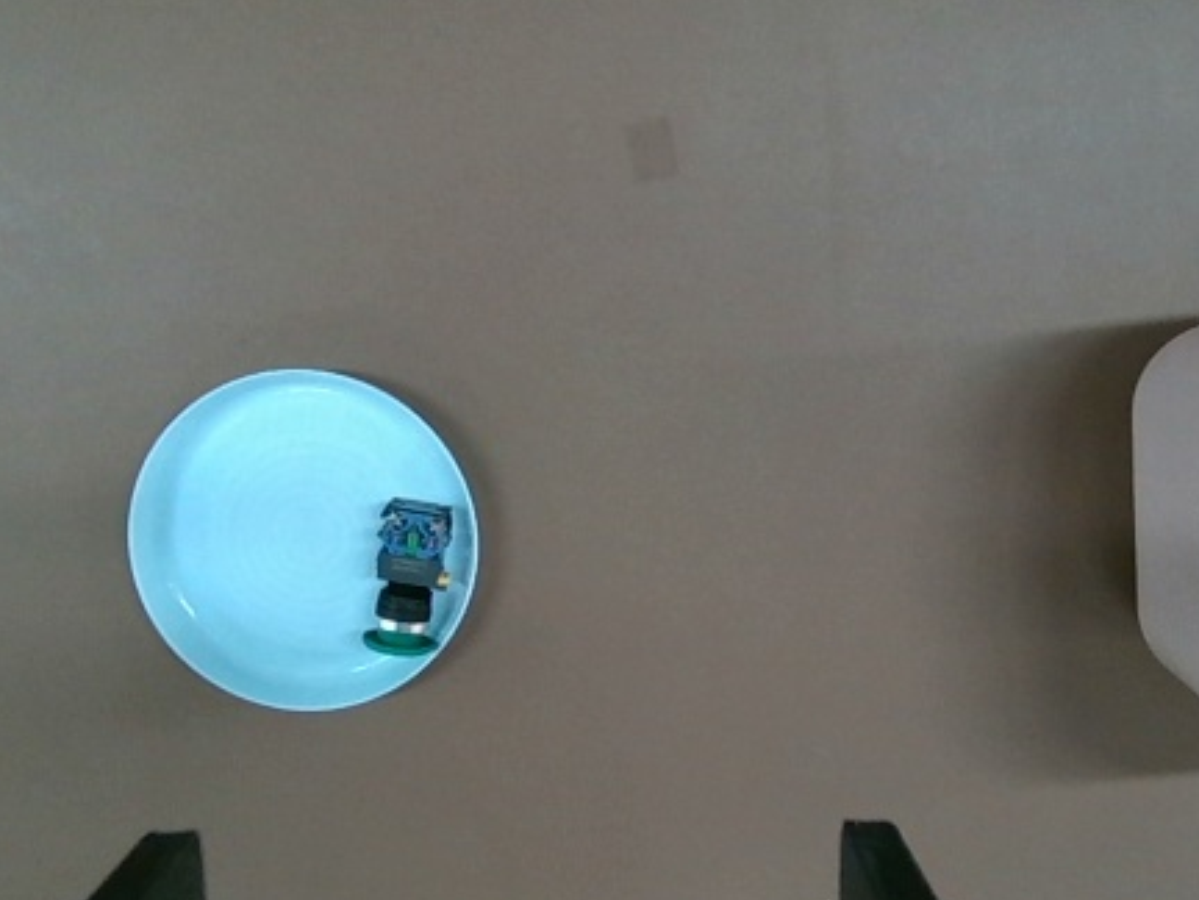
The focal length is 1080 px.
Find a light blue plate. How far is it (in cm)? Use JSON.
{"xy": [265, 487], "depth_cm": 58.0}
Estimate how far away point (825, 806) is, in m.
0.609
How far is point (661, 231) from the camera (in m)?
0.567
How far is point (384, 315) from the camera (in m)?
0.572
